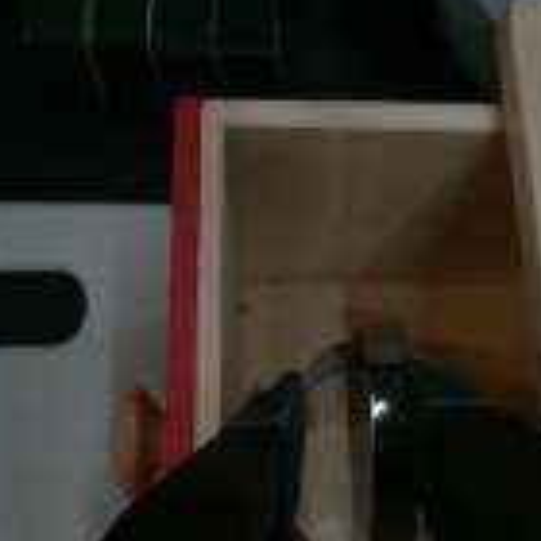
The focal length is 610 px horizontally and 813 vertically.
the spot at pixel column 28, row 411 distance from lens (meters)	0.250
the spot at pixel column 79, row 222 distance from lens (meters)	0.275
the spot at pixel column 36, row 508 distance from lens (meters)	0.239
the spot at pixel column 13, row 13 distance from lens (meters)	0.306
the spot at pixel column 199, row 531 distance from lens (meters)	0.081
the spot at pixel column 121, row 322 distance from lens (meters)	0.262
